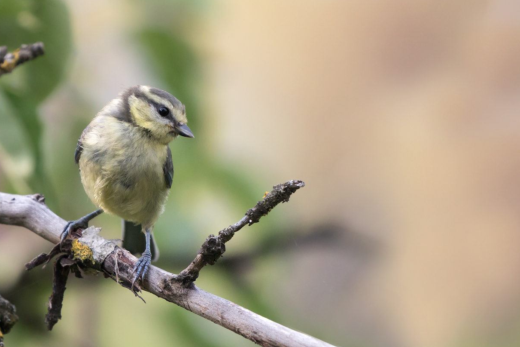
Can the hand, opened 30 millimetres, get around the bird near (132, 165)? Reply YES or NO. NO
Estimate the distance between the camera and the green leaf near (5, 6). about 353 millimetres
